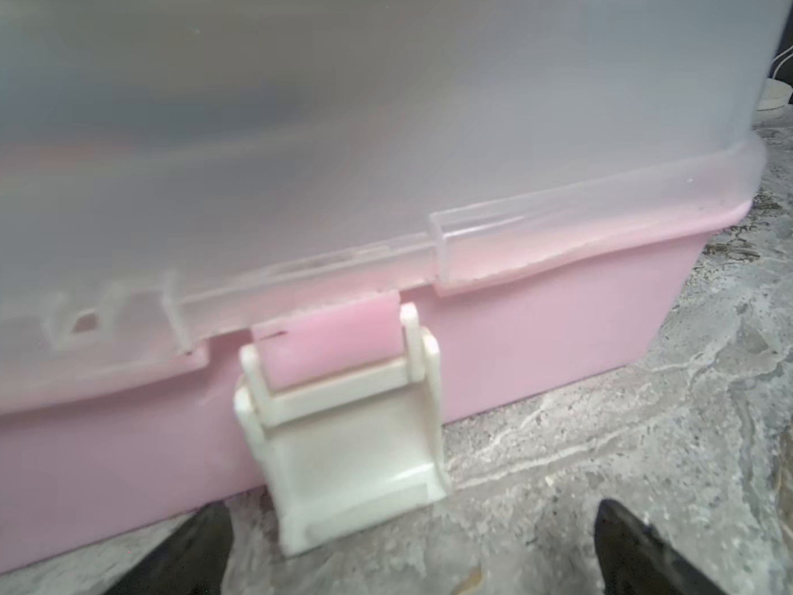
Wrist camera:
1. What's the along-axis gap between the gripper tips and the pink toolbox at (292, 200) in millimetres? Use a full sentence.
The forward offset of the pink toolbox at (292, 200) from the gripper's fingertips along the gripper's pointing direction is 9 mm.
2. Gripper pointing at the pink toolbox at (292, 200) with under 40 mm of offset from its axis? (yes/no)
No.
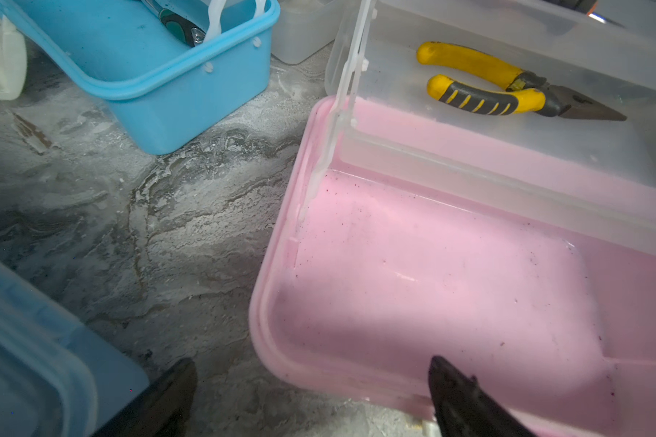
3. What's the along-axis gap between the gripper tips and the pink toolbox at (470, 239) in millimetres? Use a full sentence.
The forward offset of the pink toolbox at (470, 239) from the gripper's fingertips along the gripper's pointing direction is 102 mm.
